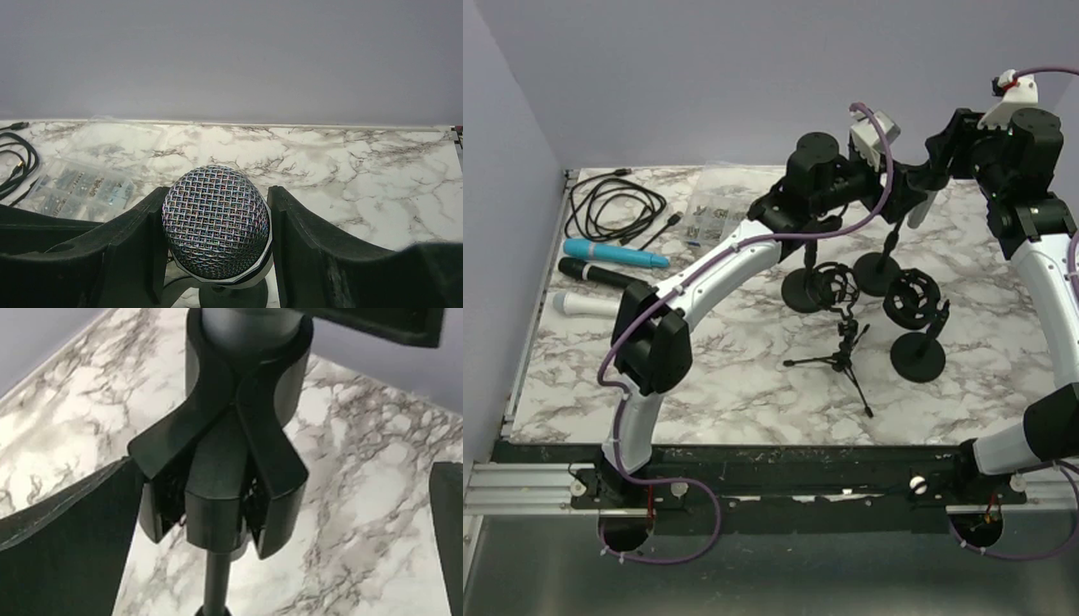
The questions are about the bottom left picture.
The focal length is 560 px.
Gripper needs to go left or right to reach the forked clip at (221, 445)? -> left
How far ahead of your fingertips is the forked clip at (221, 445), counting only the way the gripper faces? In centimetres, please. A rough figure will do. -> 2 cm
